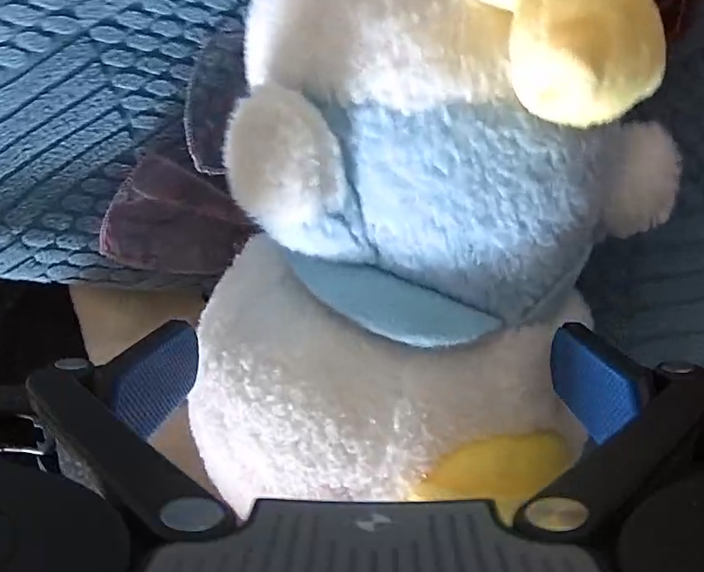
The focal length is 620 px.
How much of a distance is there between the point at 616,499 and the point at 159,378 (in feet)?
0.291

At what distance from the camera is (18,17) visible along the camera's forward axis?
0.527 ft

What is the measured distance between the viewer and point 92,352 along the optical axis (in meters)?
0.254

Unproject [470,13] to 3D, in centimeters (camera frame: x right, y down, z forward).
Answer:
(2.3, -5.3, 11.0)

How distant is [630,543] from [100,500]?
59 mm

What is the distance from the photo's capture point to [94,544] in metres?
0.058

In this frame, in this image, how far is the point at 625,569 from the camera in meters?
0.054

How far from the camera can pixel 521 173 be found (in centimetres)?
11.9

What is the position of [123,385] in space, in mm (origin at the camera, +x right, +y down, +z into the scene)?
(-41, 19, 105)

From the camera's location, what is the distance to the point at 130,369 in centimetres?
10.9

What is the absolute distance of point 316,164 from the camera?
12.5 centimetres

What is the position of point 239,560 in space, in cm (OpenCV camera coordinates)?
(-1.2, 2.8, 5.8)

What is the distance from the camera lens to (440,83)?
0.115m

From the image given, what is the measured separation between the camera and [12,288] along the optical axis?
0.256 m

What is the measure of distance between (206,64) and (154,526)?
0.182 metres
